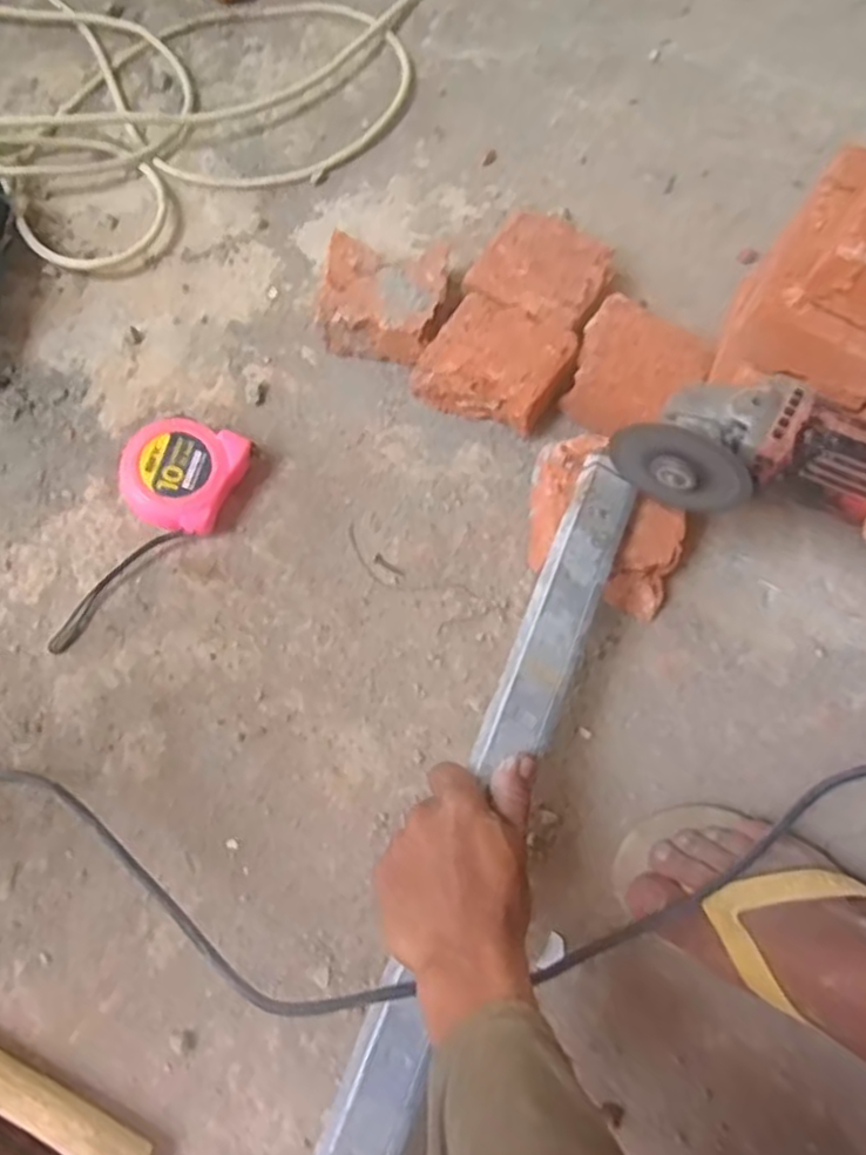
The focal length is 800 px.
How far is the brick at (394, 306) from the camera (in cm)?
68.5
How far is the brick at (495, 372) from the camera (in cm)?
65.7
